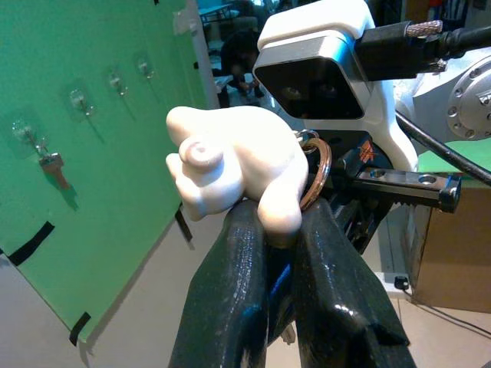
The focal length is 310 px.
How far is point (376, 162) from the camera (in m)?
0.152
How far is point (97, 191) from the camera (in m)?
0.478
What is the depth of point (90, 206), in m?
0.463
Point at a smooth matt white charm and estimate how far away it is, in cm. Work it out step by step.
Position in the image: (238, 164)
Edge pixels: (172, 174), (307, 174)
Size in pixels = 307 - 172 = 135 px
Real size: about 4.1 cm
Depth = focal length * real size / size in pixels = 310 * 4.1 / 135 = 9.4 cm
